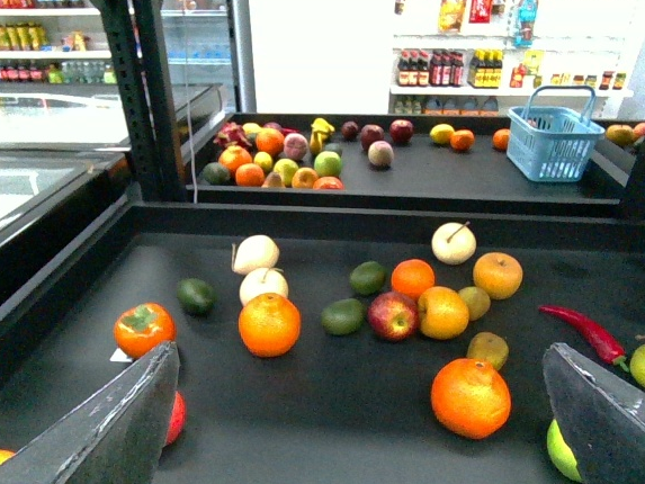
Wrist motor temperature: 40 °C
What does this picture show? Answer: A gripper's two grey fingers reach over a dark display counter scattered with fruit and a chilli, with more produce and shelves of bottles behind.
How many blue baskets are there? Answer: There is one blue basket.
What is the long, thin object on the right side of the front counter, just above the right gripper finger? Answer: A red chilli pepper
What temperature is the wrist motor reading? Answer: The wrist motor is reading 40 °C.
Estimate the depth separation of point (222, 134) relative to the orange at (472, 397). Answer: 39.2 inches
